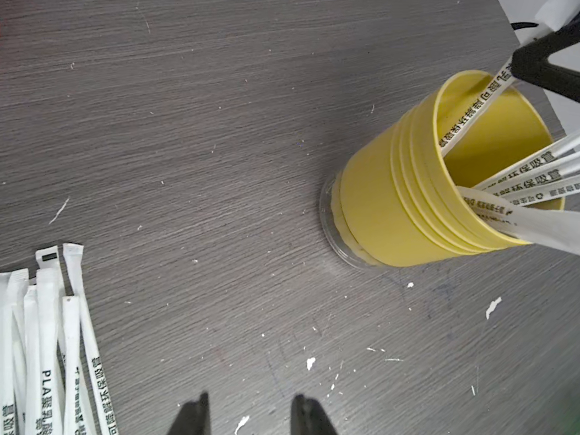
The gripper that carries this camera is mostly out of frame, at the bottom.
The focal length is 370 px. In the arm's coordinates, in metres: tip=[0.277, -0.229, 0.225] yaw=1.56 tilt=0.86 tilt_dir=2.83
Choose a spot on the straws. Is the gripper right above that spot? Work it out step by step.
Straws: pixel (530, 182)
Going straight down, the gripper lands at: (155, 376)
Error right in the image ≈ 0.233 m
Error up in the image ≈ 0.121 m
Image right, in the arm's axes = (cos(yaw), sin(yaw)) = (cos(1.56), sin(1.56)) = (0.011, 1.000)
Image up, in the arm's axes = (-sin(yaw), cos(yaw)) = (-1.000, 0.011)
Move = error right * image right + error up * image up = 0.233 * (0.011, 1.000) + 0.121 * (-1.000, 0.011) = (-0.118, 0.234) m
New position = tip + move = (0.277, -0.229) + (-0.118, 0.234) = (0.159, 0.005) m
Distance to move = sqrt((-0.118)^2 + 0.234^2) = 0.262 m
Lined up (within 0.02 m)? 0.262 >= 0.02, so no
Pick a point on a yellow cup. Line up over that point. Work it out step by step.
Yellow cup: pixel (393, 194)
Going straight down, the gripper lands at: (155, 376)
Error right in the image ≈ 0.143 m
Error up in the image ≈ 0.114 m
Image right, in the arm's axes = (cos(yaw), sin(yaw)) = (cos(1.56), sin(1.56)) = (0.011, 1.000)
Image up, in the arm's axes = (-sin(yaw), cos(yaw)) = (-1.000, 0.011)
Move = error right * image right + error up * image up = 0.143 * (0.011, 1.000) + 0.114 * (-1.000, 0.011) = (-0.112, 0.144) m
New position = tip + move = (0.277, -0.229) + (-0.112, 0.144) = (0.165, -0.085) m
Distance to move = sqrt((-0.112)^2 + 0.144^2) = 0.182 m
Lined up before the move (within 0.02 m)? 0.182 >= 0.02, so no
